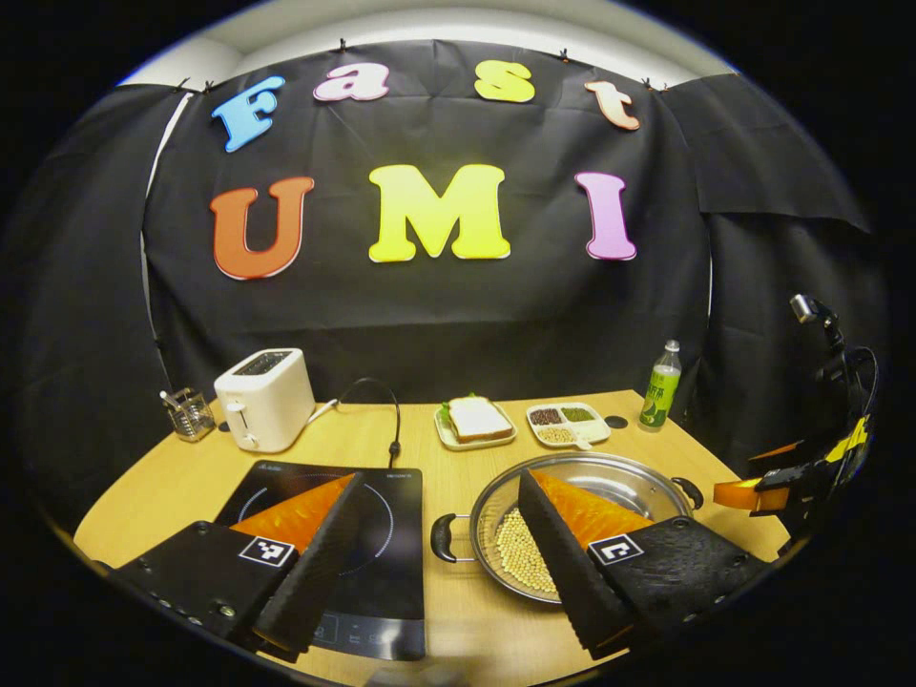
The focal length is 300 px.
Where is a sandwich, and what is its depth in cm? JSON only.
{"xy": [477, 423], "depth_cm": 52.8}
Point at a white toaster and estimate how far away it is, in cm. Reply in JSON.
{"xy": [265, 394], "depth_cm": 43.1}
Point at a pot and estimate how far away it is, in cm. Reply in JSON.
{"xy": [609, 475], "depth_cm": 31.9}
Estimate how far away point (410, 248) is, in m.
0.680
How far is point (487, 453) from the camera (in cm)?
49.0
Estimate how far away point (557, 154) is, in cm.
62.6
